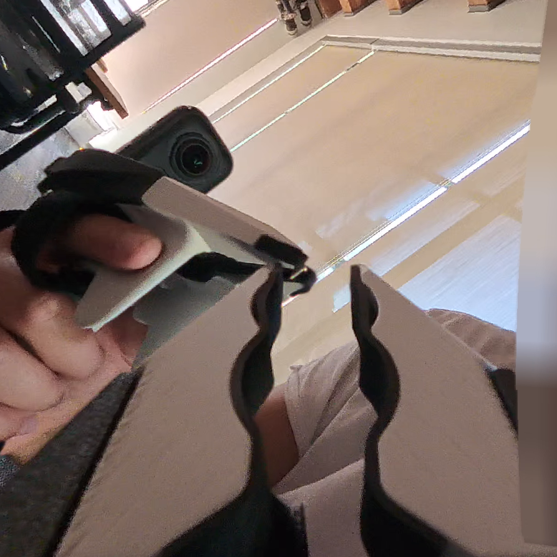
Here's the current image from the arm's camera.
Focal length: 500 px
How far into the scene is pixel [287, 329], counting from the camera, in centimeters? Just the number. 247.1
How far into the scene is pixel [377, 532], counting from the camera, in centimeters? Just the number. 7.1
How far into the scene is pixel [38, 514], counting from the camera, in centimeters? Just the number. 6.9
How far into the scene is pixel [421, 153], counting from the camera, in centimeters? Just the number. 290.3
